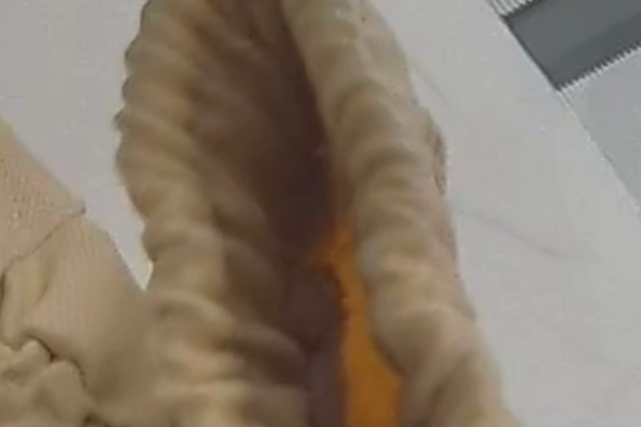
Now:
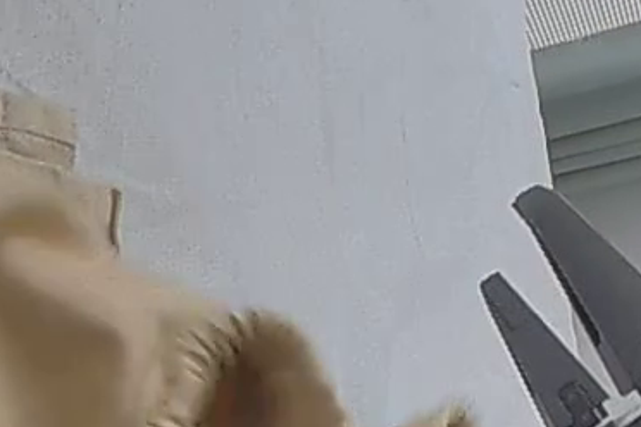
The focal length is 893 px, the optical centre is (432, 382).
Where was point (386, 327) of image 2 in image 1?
out of view
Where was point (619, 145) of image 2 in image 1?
out of view
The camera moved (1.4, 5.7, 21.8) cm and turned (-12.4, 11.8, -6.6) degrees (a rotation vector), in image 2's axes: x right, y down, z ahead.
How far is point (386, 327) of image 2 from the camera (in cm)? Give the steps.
In image 1: out of view, so can't triangulate
Estimated depth ≈ 43.2 cm
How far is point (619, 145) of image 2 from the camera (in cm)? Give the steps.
In image 1: out of view, so can't triangulate
Estimated depth ≈ 175.6 cm
